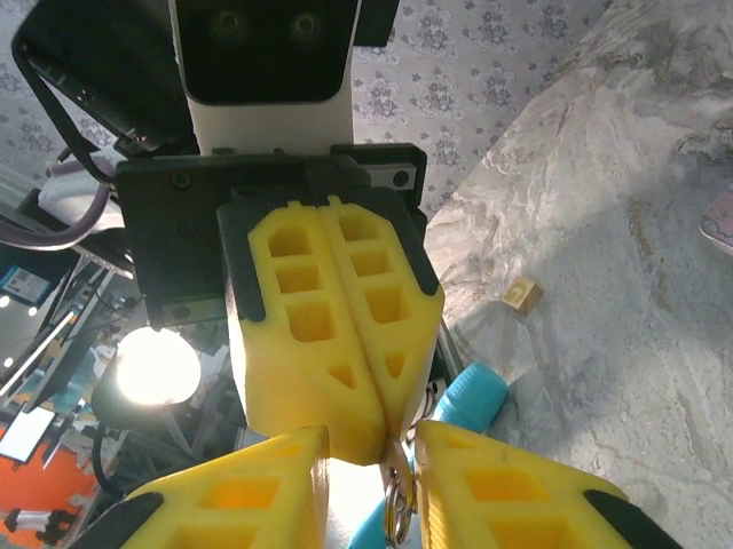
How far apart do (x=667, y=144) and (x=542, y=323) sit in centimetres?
18.4

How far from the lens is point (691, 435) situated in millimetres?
252

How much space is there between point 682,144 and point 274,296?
39.5cm

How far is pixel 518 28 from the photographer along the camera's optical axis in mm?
613

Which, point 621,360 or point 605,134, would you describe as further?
point 605,134

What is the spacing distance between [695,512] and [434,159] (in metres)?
0.554

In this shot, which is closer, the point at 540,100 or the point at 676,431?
the point at 676,431

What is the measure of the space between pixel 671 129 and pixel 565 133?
142 mm

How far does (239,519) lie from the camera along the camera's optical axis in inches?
2.32

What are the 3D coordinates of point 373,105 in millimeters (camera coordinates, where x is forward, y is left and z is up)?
(651, -7, 246)

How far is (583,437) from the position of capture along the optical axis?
306mm

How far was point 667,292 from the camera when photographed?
0.309 metres

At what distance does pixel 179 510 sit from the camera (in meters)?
0.060

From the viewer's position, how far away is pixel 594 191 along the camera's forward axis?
42.0 centimetres

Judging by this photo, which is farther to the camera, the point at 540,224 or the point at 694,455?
the point at 540,224

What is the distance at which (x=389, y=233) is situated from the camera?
0.124 m

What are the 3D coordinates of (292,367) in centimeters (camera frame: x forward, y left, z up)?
(9.5, 1.6, -2.0)

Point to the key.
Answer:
(395,494)
